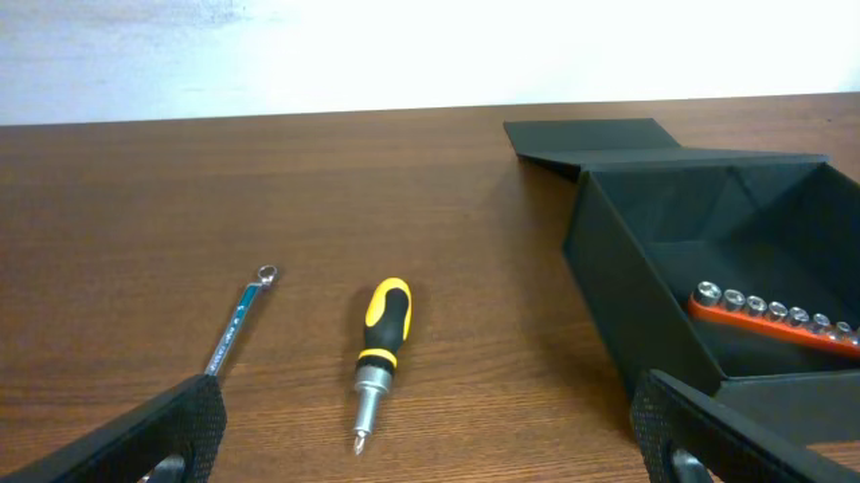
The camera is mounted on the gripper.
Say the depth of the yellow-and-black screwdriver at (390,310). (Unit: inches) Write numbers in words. eleven inches
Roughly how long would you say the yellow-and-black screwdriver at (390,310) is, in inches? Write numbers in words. four inches
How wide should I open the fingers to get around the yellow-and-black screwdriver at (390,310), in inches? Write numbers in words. one inch
